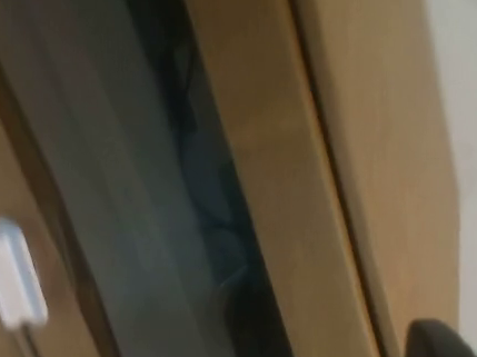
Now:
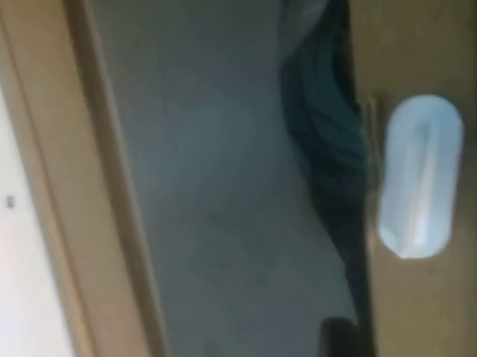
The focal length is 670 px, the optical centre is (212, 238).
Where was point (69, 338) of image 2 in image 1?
out of view
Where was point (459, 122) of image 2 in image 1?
out of view
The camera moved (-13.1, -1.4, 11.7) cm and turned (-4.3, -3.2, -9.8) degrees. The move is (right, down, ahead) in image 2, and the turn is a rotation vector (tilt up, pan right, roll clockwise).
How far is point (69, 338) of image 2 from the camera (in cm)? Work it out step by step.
Match in image 1: out of view, so can't triangulate
Estimated depth: about 22.8 cm
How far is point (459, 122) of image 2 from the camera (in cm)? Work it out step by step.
Match in image 1: out of view, so can't triangulate
Estimated depth: about 13.6 cm
